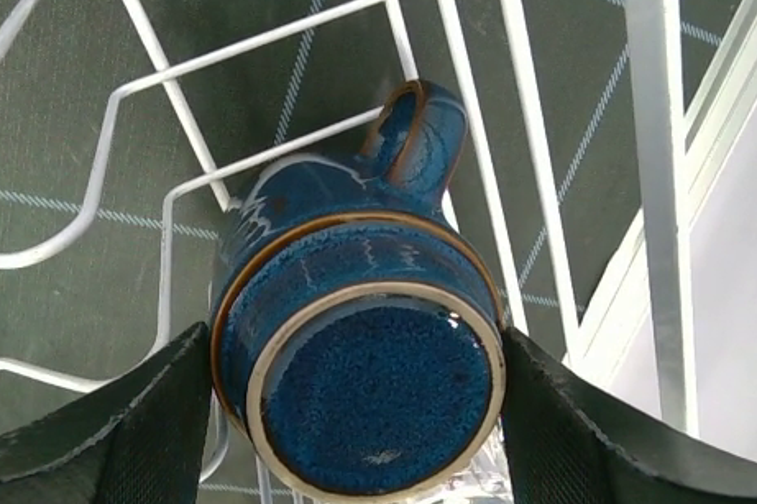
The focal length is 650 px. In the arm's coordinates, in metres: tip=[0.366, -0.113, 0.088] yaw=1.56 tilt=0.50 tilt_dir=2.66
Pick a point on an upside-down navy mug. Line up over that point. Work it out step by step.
Upside-down navy mug: at (370, 383)
Spot straight below the gripper: (356, 344)
Error right in the image ≈ -0.004 m
Error up in the image ≈ 0.009 m, ignoring height (the point only appears below the landing spot because of the viewpoint)
Image right, in the arm's axes = (cos(yaw), sin(yaw)) = (cos(1.56), sin(1.56)) = (0.011, 1.000)
Image up, in the arm's axes = (-sin(yaw), cos(yaw)) = (-1.000, 0.011)
Move = error right · image right + error up · image up = -0.004 · (0.011, 1.000) + 0.009 · (-1.000, 0.011) = (-0.009, -0.004) m
Target = tip + move = (0.366, -0.113) + (-0.009, -0.004) = (0.357, -0.117) m
Distance to move = √((-0.009)² + (-0.004)²) = 0.010 m
Lined up before moving (within 0.02 m)? 0.010 < 0.02, so yes
